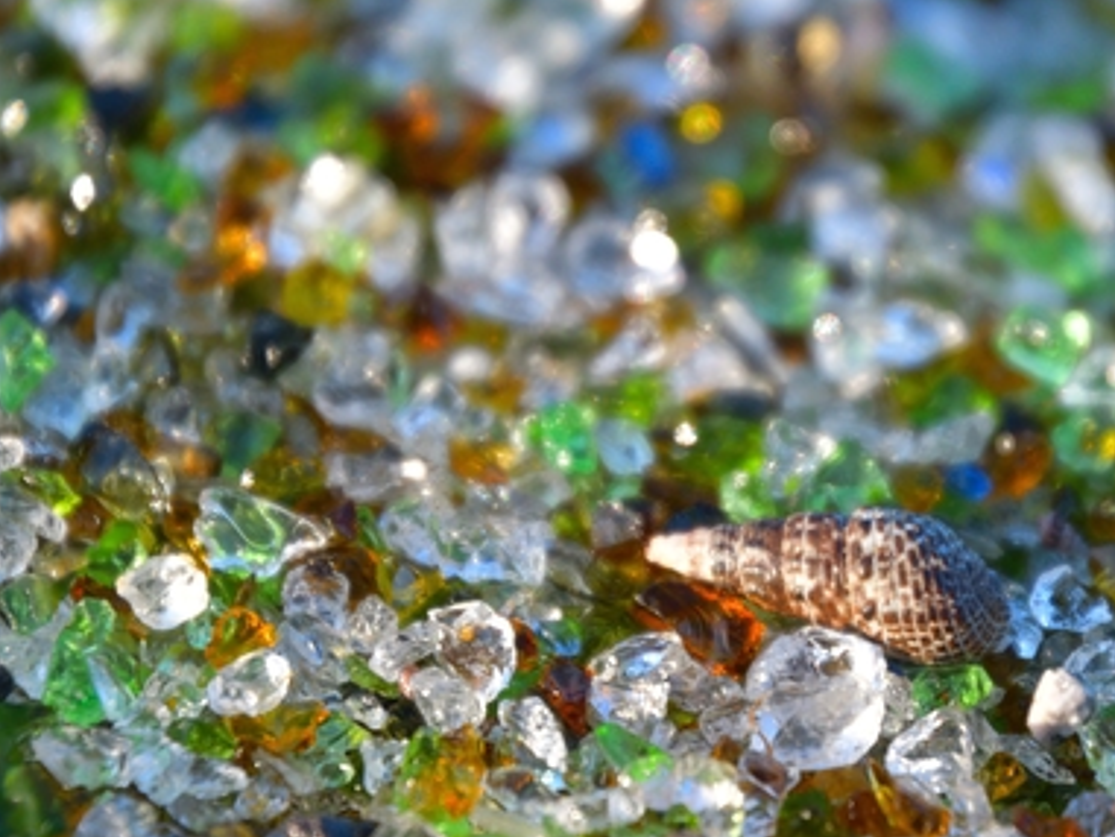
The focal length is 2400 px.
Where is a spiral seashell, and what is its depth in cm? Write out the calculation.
Pixel: (856, 577)
Edge pixels: (651, 539), (1008, 613)
Apparent span = √((1008 − 651)² + (613 − 539)²) = 365 px
True span ≈ 1.6 cm
Distance = focal length × true span / apparent span = 2400 × 1.6 / 365 = 10.5 cm
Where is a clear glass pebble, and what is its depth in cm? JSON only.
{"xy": [817, 697], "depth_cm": 10.5}
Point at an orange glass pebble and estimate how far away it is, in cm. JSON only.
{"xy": [703, 624], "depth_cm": 10.8}
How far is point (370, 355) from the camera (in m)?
0.105
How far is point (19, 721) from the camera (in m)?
0.108
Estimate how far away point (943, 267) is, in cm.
10.2
